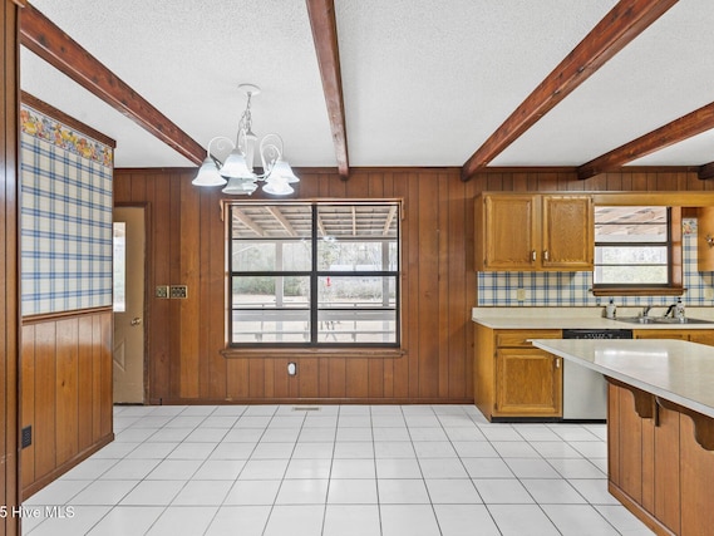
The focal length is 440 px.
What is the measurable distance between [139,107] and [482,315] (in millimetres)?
3345

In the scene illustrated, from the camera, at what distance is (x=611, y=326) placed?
12.2ft

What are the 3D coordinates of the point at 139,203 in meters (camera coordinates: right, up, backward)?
(-2.13, 0.63, -4.36)

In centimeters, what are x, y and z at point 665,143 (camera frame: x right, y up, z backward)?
(222, 89, -314)

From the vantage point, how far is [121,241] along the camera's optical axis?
4.39m

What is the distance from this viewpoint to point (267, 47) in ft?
6.68

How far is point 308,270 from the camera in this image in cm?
455

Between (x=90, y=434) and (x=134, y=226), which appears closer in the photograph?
(x=90, y=434)

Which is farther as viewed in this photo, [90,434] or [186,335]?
[186,335]

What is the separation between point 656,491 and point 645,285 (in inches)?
108

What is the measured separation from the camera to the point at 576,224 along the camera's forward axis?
4025 millimetres

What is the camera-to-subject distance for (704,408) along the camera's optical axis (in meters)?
1.51

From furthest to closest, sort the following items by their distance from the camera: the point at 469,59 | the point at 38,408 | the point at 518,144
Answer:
the point at 518,144 > the point at 38,408 > the point at 469,59

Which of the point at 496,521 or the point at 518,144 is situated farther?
the point at 518,144

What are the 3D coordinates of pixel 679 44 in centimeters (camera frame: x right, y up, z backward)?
(148, 103, -201)

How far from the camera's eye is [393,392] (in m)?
4.36

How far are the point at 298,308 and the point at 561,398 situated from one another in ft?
8.55

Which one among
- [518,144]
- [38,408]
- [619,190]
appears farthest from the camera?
[619,190]

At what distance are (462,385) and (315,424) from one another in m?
1.52

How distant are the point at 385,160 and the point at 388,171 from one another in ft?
0.95

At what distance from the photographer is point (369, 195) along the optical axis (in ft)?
14.3

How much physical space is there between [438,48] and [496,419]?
3018 mm

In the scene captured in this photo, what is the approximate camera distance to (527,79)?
2.38 meters
